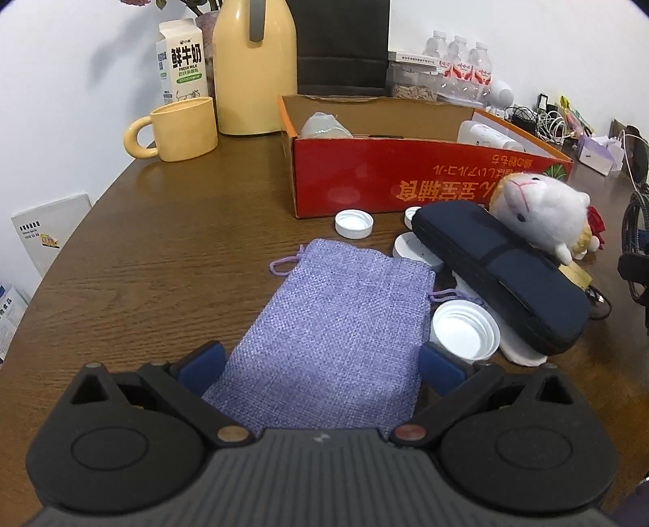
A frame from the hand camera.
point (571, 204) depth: 13.6 cm.
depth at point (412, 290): 18.3 cm.
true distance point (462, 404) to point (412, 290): 11.8 cm.
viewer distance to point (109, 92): 52.0 cm.
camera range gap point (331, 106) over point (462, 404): 32.0 cm.
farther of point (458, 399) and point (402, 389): Point (402, 389).
